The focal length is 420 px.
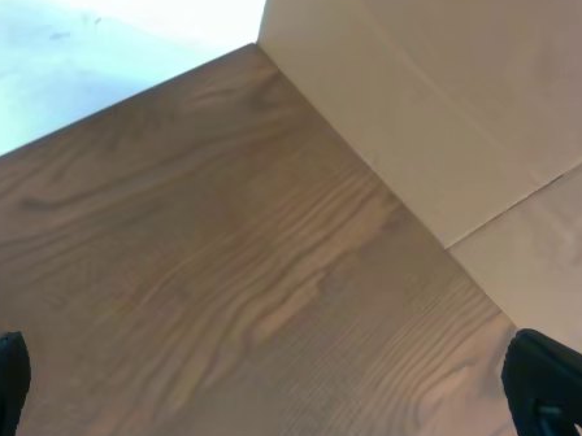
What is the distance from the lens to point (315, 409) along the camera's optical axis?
0.443 metres

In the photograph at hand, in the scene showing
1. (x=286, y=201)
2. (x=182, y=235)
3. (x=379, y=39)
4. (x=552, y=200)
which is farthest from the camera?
(x=286, y=201)

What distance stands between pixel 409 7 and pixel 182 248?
1.132 ft

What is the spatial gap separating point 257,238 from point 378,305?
0.539ft

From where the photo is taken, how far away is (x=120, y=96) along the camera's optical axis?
53.7cm

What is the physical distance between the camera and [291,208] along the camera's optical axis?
1.746 ft

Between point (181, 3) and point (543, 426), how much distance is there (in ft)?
1.702

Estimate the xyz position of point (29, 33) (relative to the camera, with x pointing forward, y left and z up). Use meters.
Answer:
(0.385, 0.248, 0.176)

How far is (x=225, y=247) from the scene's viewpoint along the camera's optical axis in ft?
1.617

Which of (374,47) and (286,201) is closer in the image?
(374,47)

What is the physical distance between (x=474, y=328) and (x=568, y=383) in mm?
488

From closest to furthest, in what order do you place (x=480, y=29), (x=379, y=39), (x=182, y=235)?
(x=480, y=29), (x=379, y=39), (x=182, y=235)

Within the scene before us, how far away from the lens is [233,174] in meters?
0.534

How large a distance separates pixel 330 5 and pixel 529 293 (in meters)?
0.395

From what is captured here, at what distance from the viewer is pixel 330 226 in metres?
0.534

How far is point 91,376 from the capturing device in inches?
16.09

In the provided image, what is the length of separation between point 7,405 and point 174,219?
1.371ft

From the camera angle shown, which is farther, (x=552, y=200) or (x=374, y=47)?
(x=374, y=47)

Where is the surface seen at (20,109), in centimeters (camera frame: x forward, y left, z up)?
(44.8, 29.8, 11.9)

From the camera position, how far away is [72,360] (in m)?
0.411

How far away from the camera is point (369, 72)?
486mm

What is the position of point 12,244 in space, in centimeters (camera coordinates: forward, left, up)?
(44.3, 30.3, -2.9)

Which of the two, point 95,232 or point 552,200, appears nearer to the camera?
point 552,200
